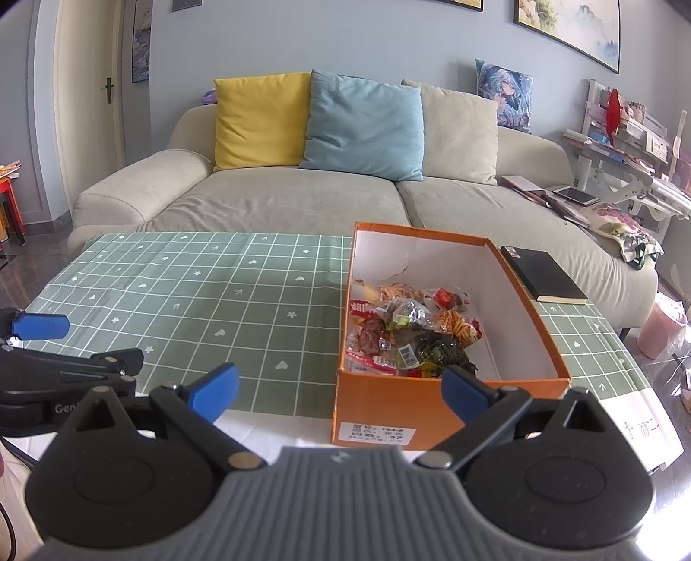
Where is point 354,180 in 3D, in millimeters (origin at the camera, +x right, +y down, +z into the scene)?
(42, -364, 1021)

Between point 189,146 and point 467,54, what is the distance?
1.385m

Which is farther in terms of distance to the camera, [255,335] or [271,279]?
[271,279]

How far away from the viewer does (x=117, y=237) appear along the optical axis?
26.08 inches

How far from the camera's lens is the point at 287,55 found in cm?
120.9

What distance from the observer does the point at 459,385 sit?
0.347 feet

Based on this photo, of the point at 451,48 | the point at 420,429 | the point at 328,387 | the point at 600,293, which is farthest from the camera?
the point at 451,48

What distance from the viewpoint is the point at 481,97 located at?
3.696 ft

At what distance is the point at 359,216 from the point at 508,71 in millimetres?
1190

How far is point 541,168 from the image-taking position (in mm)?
1273

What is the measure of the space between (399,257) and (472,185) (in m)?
0.796

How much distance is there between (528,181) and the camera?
119.1 centimetres

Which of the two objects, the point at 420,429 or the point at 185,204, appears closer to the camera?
the point at 420,429

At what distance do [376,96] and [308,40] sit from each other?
0.542 m

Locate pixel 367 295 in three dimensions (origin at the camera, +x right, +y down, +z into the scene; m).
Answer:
(0.036, 0.007, 0.447)

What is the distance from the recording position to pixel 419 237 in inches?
18.94

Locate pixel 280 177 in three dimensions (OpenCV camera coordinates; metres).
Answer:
(-0.204, -0.378, 1.018)

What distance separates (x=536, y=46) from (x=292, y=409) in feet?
6.307

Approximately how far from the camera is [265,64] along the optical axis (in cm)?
123.1

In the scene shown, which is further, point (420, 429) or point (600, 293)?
point (600, 293)

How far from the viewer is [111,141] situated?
2.161 meters

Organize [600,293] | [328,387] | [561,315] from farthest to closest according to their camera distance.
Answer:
[600,293]
[561,315]
[328,387]

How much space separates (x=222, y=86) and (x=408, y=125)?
75.3 centimetres
